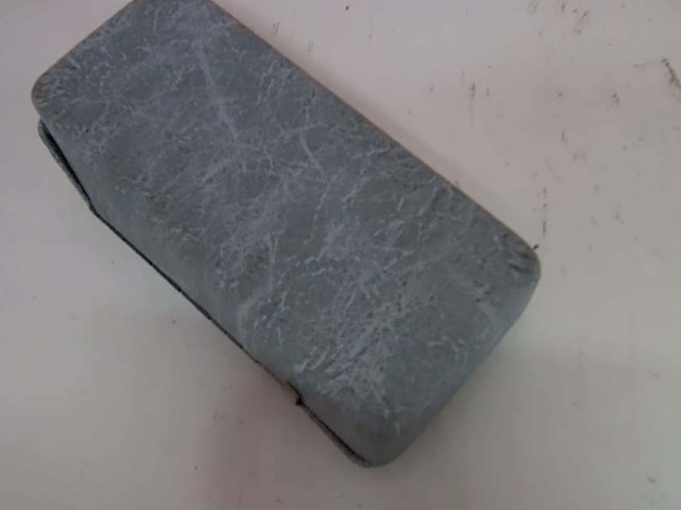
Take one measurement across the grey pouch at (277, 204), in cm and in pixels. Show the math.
Actual span ≈ 7.0 cm
Edges: (189, 299), (362, 115)
Span in pixels = √((362 − 189)² + (299 − 115)²) = 253 px
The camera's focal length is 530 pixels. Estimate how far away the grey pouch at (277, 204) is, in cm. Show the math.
Depth = focal length × actual span / span in pixels = 530 × 7.0 / 253 = 14.7 cm
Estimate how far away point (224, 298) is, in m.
0.14
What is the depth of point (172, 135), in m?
0.16
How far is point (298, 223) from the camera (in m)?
0.14
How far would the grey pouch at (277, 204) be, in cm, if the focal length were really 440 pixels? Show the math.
Depth = focal length × actual span / span in pixels = 440 × 7.0 / 253 = 12.2 cm
